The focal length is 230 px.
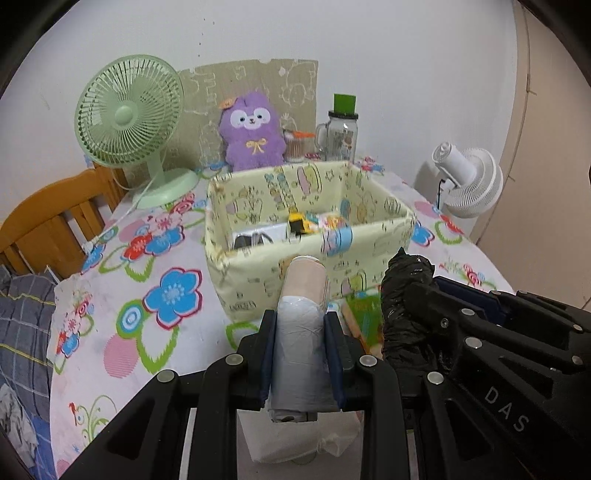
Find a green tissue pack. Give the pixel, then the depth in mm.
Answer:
(363, 314), 206 mm

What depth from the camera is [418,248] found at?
0.310m

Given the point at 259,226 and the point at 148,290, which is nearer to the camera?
the point at 148,290

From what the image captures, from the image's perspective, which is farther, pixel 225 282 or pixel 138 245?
pixel 138 245

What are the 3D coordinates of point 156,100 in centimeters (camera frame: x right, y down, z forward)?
(-23.1, -25.6, 24.8)

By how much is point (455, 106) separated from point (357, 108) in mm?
464

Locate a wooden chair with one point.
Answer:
(48, 221)

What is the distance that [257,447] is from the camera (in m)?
0.136

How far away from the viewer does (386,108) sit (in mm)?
554

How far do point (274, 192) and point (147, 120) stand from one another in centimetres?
26.2

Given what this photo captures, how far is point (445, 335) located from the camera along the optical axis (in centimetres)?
8.7

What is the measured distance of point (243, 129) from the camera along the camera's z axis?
42.3cm

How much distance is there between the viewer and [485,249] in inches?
39.56

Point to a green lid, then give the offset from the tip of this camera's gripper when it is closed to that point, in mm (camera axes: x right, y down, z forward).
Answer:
(345,103), offset (106, -382, 286)

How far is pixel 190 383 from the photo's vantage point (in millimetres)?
67

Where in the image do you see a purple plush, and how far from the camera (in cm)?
(252, 135), 42.8 cm

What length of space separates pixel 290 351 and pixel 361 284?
0.517 ft

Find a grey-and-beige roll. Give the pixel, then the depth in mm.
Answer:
(301,325), 105 mm

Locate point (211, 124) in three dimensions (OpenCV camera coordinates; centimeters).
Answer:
(-22.0, -34.1, 47.7)

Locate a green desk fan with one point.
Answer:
[129, 122]

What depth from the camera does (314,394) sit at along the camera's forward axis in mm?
85

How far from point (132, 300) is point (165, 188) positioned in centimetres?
28.5

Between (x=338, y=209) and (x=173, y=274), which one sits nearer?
(x=173, y=274)
